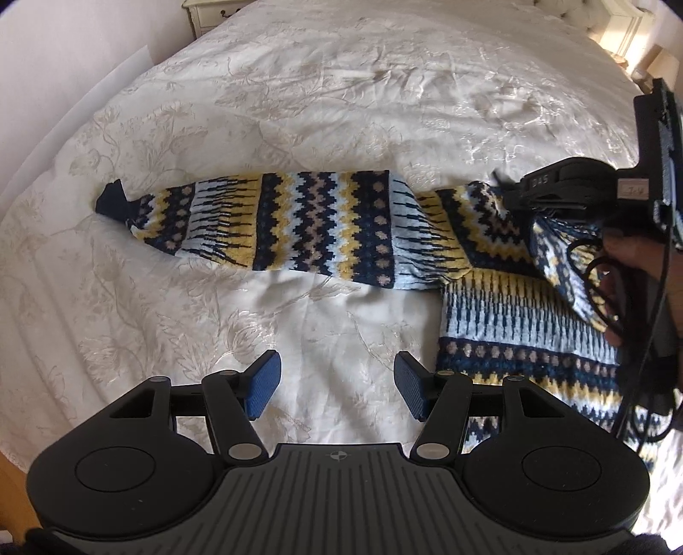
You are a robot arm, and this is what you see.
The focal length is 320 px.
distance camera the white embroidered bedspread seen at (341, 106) Roughly 41.4 cm
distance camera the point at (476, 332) Roughly 29.1 cm
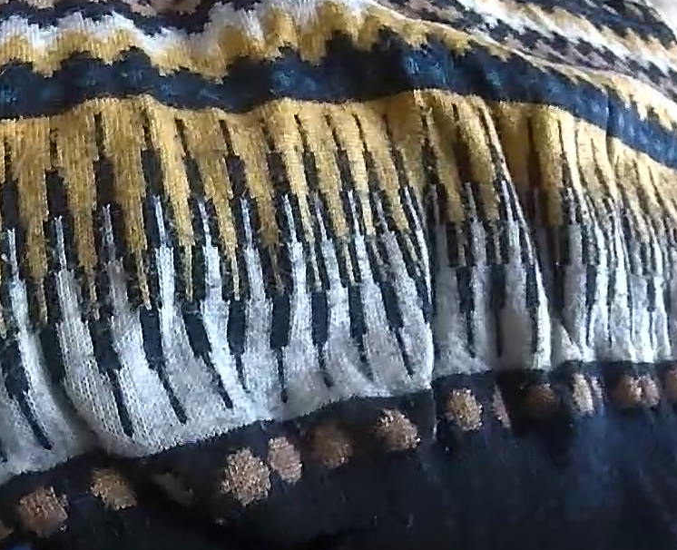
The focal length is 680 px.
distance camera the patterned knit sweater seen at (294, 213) Roughly 16.9 cm
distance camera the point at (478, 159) Roughly 19.9 cm
